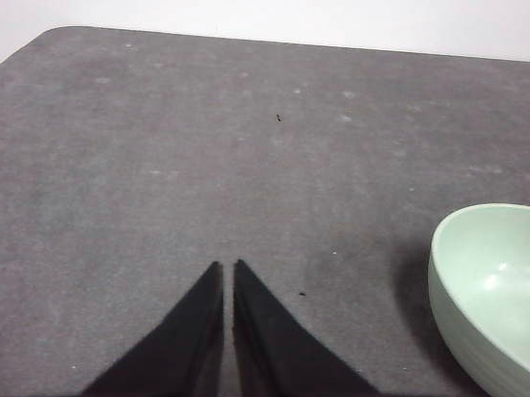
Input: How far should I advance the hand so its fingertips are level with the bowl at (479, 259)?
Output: approx. 12.6 cm
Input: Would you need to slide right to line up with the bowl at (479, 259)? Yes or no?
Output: yes
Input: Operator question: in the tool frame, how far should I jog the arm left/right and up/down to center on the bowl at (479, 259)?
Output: right 15.1 cm and down 7.4 cm
